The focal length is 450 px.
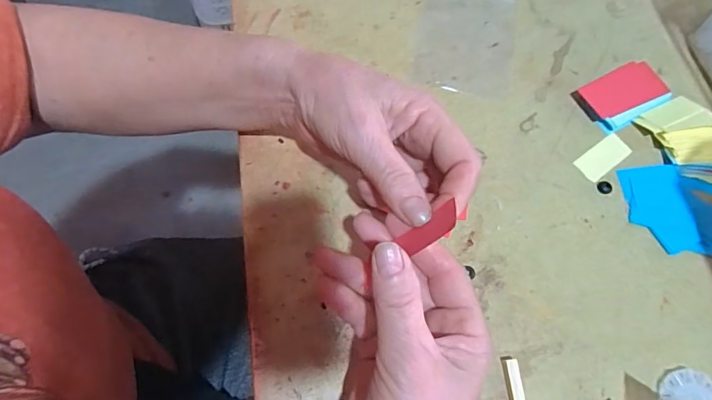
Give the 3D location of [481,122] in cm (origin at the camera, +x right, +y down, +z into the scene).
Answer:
(9.7, -6.0, 35.3)

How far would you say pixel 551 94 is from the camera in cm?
36.8

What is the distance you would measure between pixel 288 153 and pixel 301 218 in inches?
2.05

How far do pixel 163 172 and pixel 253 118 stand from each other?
0.915m

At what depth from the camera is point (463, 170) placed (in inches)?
9.46

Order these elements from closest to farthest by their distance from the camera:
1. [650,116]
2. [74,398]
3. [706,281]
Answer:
[74,398] < [706,281] < [650,116]

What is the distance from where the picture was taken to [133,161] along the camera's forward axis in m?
1.160

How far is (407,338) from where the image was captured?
20.3 centimetres

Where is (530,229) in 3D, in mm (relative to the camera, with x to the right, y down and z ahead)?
(124, 21, 322)

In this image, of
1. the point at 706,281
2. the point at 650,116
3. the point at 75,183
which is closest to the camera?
the point at 706,281

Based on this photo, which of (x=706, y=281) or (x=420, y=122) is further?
(x=706, y=281)

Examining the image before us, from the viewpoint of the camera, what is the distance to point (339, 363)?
11.10 inches

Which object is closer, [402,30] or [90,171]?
[402,30]

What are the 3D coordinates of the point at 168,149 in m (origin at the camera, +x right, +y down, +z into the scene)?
(-0.477, -0.129, 1.158)

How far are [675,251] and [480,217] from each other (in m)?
0.139

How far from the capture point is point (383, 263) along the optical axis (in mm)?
211

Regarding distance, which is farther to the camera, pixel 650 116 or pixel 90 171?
pixel 90 171

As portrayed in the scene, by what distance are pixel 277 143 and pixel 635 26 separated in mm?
327

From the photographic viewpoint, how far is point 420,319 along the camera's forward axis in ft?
0.690

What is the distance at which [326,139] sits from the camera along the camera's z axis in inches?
9.74

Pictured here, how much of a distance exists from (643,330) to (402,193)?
0.198 metres

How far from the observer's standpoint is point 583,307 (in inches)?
11.95

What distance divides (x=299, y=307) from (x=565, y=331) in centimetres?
17.5
